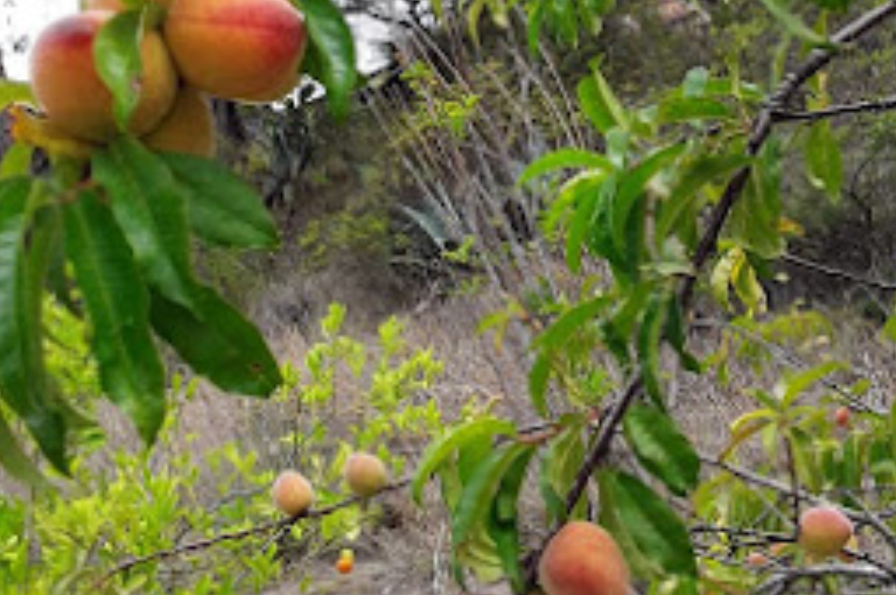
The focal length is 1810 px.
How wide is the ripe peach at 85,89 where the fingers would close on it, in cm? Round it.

Around 6 cm.

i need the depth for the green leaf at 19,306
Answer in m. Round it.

Around 0.71 m.

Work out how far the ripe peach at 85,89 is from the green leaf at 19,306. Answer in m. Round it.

Around 0.10 m.

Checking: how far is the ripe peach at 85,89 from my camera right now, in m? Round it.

Around 0.76 m.

